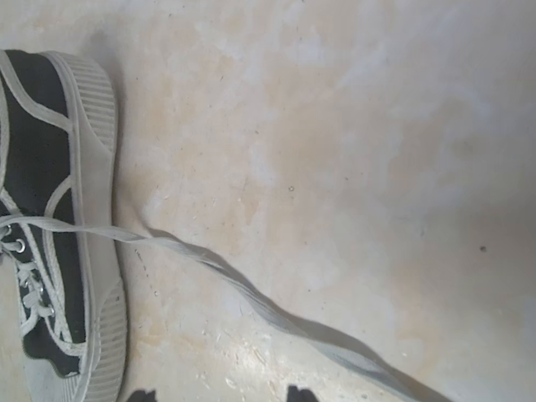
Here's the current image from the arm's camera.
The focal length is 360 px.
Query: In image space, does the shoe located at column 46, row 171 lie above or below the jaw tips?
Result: The shoe located at column 46, row 171 appears above the jaw tips in the image.
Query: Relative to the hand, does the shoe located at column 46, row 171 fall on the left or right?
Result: Left!
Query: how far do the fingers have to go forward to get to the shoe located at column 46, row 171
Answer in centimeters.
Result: That'd be 14.4 centimeters.
